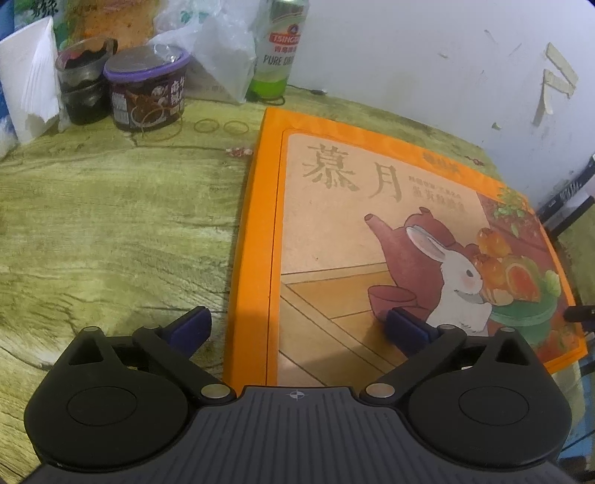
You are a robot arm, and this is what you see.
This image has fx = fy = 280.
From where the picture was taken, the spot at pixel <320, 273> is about 15.3 centimetres away.
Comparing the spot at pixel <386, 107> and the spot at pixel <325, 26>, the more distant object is the spot at pixel <386, 107>.
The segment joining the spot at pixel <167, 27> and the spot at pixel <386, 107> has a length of 37.8 centimetres.
